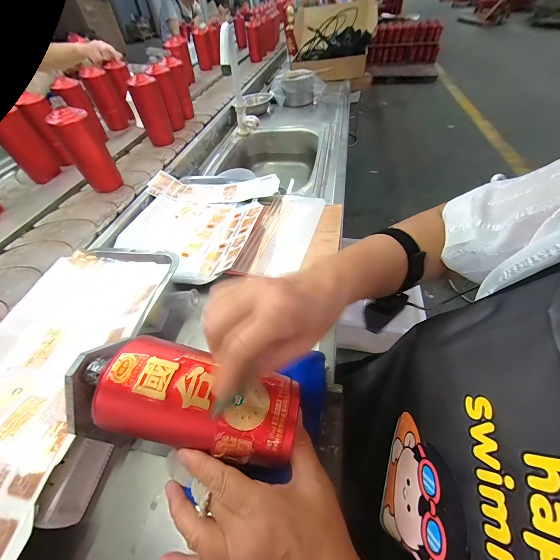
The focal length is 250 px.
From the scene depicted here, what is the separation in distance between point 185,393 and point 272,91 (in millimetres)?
1147

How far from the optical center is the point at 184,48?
1.115 meters

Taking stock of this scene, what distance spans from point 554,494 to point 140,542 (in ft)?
1.103

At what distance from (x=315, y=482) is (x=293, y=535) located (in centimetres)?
3.4

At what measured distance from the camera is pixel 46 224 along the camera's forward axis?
56.5cm

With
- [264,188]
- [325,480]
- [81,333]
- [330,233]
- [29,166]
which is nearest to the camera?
[325,480]

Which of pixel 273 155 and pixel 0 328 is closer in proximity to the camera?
pixel 0 328

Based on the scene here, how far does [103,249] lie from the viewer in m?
0.442

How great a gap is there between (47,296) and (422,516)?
529mm

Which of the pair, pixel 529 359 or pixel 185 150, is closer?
pixel 529 359

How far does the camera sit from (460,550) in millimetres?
164

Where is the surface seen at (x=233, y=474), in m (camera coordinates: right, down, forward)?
(-0.036, 0.150, 0.193)

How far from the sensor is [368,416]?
33.1 cm

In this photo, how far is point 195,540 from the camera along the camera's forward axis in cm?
18.4

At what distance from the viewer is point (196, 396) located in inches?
8.04

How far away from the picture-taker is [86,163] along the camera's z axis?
0.585 meters

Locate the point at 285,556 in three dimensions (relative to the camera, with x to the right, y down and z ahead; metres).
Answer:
(0.004, 0.192, 0.173)

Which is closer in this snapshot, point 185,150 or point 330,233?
point 330,233

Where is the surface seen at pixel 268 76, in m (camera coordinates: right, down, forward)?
(-0.067, -1.141, 1.397)

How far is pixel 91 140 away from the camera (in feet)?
1.855

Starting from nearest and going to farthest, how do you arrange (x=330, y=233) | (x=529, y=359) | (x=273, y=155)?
(x=529, y=359) → (x=330, y=233) → (x=273, y=155)

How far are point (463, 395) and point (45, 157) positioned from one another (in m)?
0.986

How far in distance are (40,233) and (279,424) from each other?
663 mm
